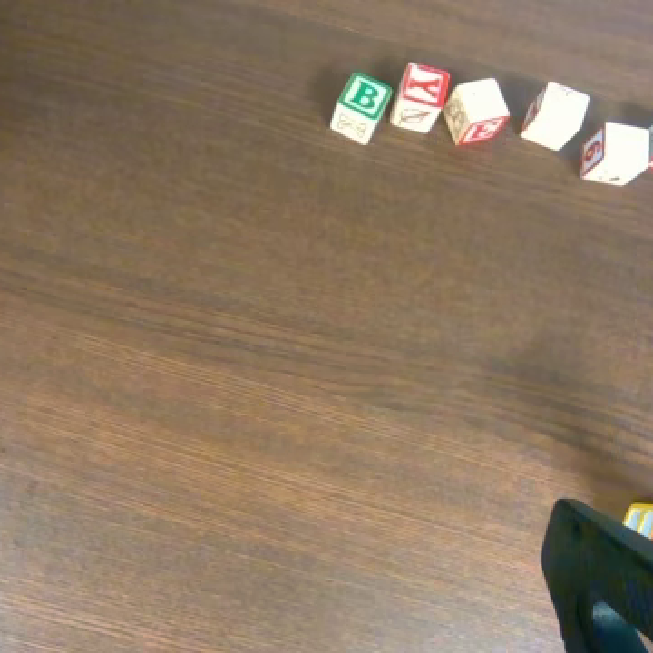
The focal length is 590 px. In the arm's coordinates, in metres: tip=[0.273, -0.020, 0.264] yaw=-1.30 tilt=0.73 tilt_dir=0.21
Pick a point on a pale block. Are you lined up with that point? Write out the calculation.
Pale block: pixel (615, 151)
Going straight down, the gripper lands at: (235, 502)
Error right in the image: about 0.254 m
Error up in the image: about 0.232 m
Image right, in the arm's axes = (cos(yaw), sin(yaw)) = (cos(-1.30), sin(-1.30)) = (0.267, -0.964)
Image up, in the arm's axes = (-sin(yaw), cos(yaw)) = (0.964, 0.267)
Move = error right * image right + error up * image up = 0.254 * (0.267, -0.964) + 0.232 * (0.964, 0.267) = (0.291, -0.183) m
Target = tip + move = (0.273, -0.020) + (0.291, -0.183) = (0.564, -0.203) m
Length of the move = sqrt(0.291^2 + (-0.183)^2) = 0.344 m
Lined up (within 0.02 m)? 0.344 >= 0.02, so no
